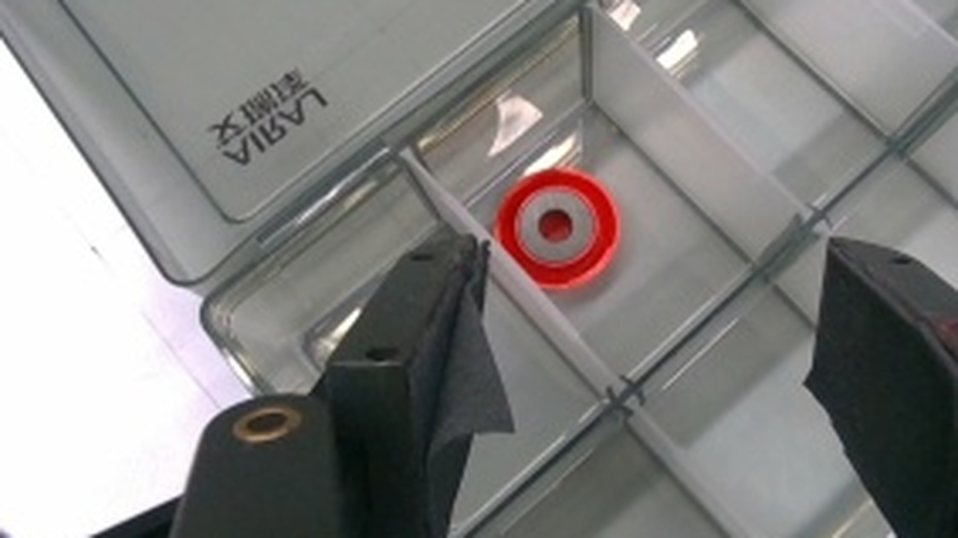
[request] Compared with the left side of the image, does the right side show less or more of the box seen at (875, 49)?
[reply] more
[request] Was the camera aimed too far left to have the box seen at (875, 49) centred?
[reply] yes
